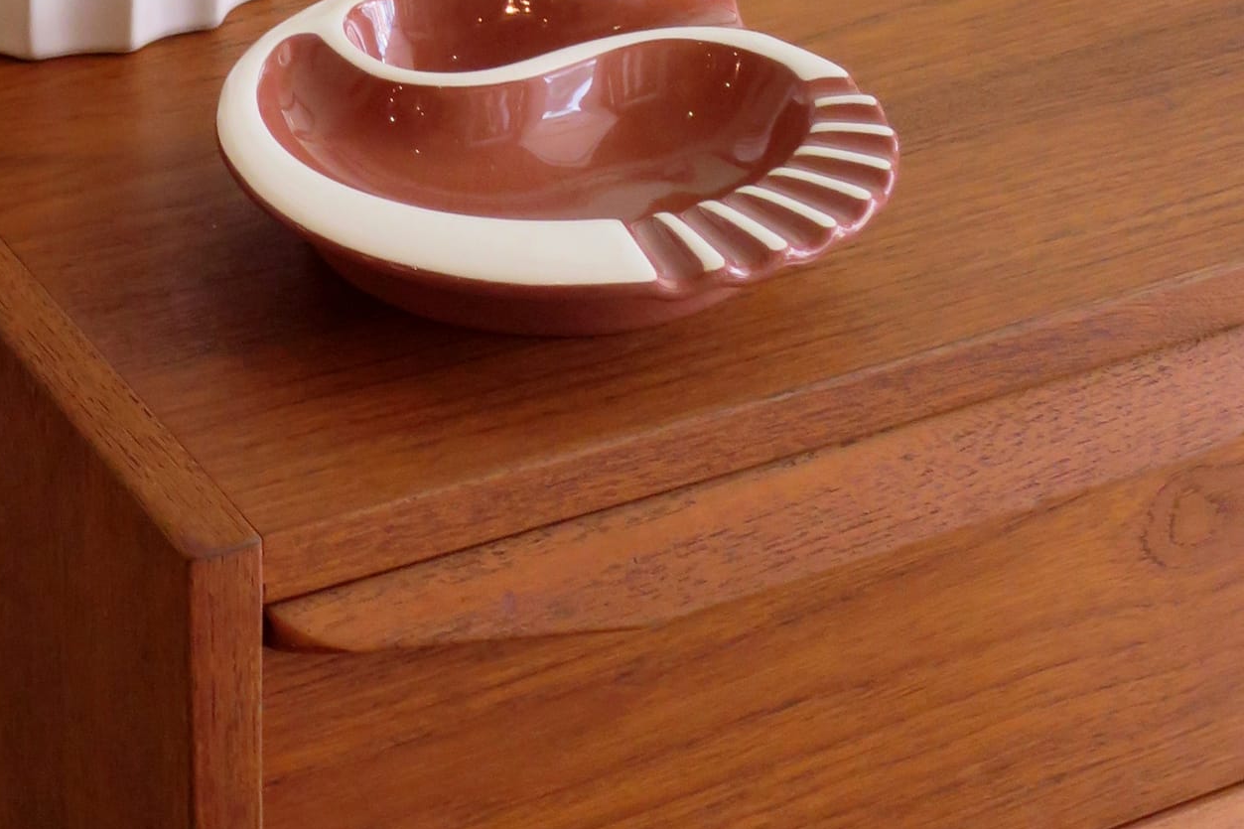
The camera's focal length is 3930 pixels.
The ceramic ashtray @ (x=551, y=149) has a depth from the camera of 1.055 meters.
